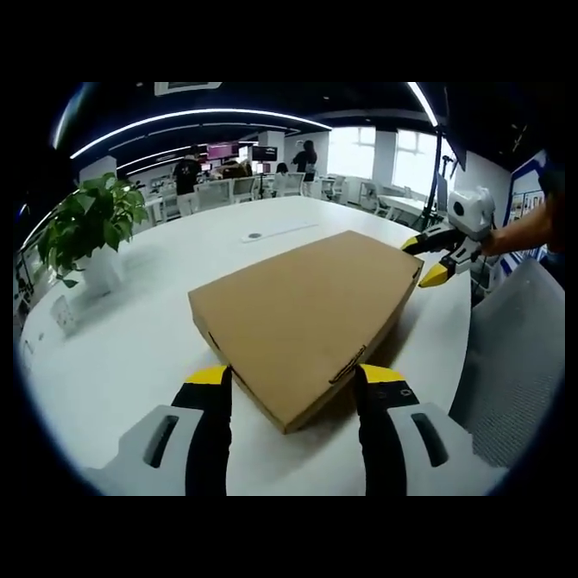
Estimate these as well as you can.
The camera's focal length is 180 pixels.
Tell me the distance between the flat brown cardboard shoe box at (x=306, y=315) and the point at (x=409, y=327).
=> 8.5 inches
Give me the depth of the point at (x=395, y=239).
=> 22.9 inches
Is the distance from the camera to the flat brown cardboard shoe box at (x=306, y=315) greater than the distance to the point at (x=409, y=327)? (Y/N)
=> N
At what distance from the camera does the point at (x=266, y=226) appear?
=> 23.9 inches
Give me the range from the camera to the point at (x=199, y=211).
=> 72.9 inches
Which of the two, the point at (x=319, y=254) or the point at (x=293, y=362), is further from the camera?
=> The point at (x=319, y=254)
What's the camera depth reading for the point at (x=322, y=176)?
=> 175.1 inches
